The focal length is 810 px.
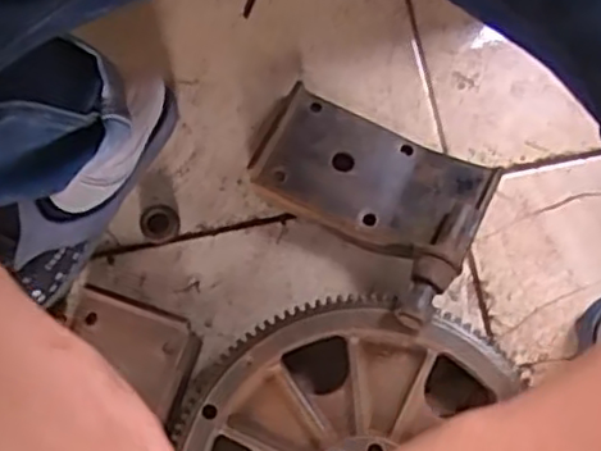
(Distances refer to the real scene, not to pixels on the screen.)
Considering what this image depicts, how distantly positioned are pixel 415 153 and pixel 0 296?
55.2 centimetres

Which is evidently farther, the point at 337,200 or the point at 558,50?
the point at 337,200

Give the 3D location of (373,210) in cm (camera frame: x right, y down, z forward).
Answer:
(6.3, -1.3, 70.5)

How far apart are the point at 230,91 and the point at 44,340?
0.564 metres

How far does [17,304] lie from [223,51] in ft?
1.871

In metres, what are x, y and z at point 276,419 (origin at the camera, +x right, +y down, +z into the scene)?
(-0.020, 0.161, 0.672)

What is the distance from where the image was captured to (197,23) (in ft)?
2.470

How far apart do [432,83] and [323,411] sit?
31.3cm

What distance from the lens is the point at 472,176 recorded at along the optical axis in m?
0.708

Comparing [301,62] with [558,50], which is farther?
[301,62]

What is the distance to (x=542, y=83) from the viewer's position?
0.739 metres

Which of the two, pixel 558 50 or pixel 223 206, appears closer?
pixel 558 50

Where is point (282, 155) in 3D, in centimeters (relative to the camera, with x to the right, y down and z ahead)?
(-1.6, -6.2, 72.0)

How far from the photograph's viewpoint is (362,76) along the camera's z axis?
751 millimetres

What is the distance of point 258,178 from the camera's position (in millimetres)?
710

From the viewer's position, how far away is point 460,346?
65.7cm

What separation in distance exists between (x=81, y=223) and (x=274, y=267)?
0.172 meters

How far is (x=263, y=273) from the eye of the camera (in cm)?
72.5

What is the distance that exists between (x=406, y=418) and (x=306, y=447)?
0.085 metres

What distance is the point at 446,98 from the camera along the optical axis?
747 mm

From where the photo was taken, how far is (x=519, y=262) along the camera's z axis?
719 mm
